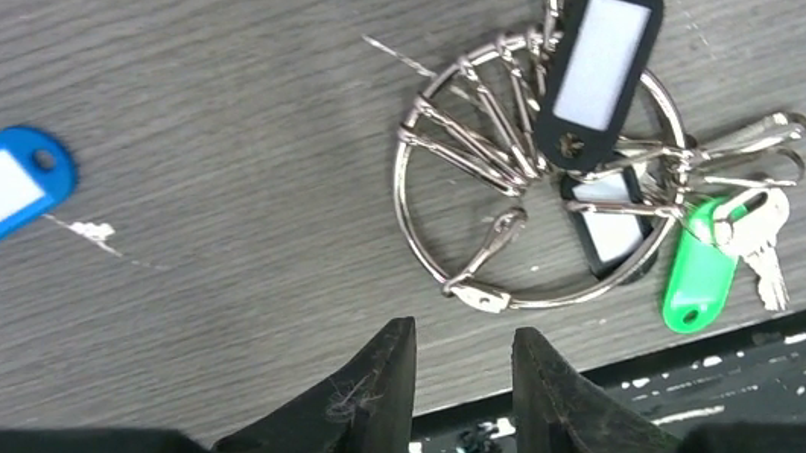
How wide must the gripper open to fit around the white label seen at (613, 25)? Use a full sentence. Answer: The breadth of the white label seen at (613, 25) is about 1.4cm.
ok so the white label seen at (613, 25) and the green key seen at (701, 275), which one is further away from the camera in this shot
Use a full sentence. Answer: For the white label seen at (613, 25) versus the green key seen at (701, 275), the deeper object is the green key.
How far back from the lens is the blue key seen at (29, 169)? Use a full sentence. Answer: The camera sees the blue key seen at (29, 169) at a depth of 15.5cm.
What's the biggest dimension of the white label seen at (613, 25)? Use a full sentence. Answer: Lengthwise, the white label seen at (613, 25) comes in at around 2.9cm.
